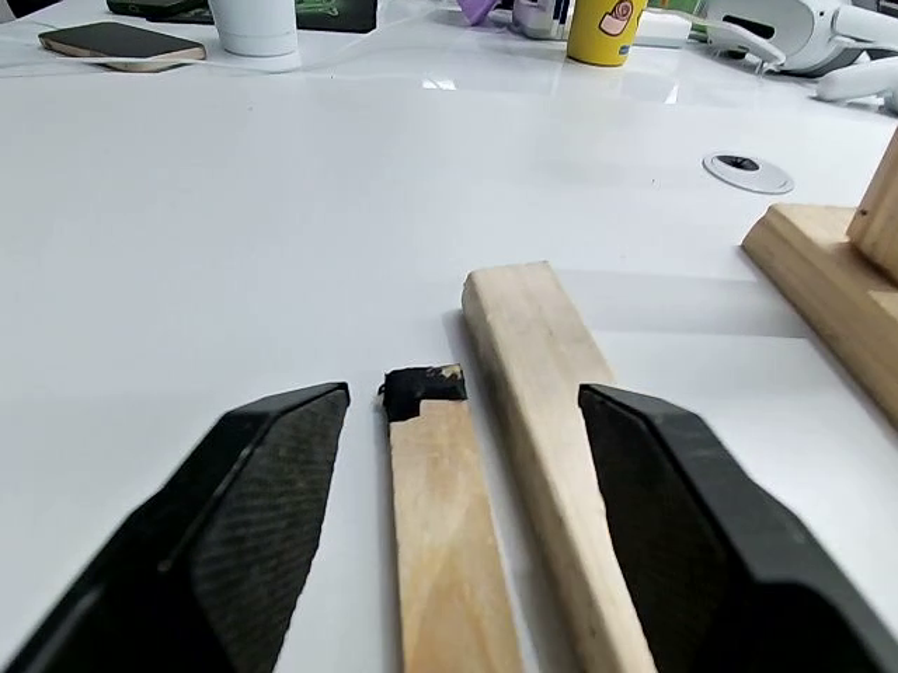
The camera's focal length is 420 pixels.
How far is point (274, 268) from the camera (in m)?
0.184
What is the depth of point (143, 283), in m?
0.171
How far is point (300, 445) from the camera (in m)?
0.075
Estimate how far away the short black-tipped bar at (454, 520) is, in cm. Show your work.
Actual span ≈ 2.5 cm
Edges: (393, 525), (492, 517)
Span in the image = √((492 - 393)² + (525 - 517)²) = 99 px
Depth = focal length · actual span / span in the image = 420 · 2.5 / 99 = 10.6 cm
